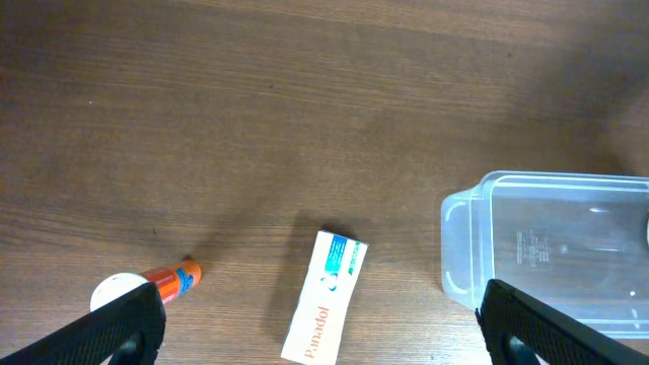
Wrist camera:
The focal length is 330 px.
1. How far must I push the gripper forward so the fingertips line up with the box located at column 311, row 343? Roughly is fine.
Roughly 13 centimetres.
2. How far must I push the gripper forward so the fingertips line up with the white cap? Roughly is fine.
Roughly 8 centimetres.
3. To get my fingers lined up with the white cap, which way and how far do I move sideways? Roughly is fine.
Left 12 centimetres.
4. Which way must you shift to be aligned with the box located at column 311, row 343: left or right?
Left.
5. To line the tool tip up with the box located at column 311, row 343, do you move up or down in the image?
Down.
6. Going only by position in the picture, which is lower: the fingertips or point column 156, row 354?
Point column 156, row 354.
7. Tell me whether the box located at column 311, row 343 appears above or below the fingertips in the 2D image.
Below.
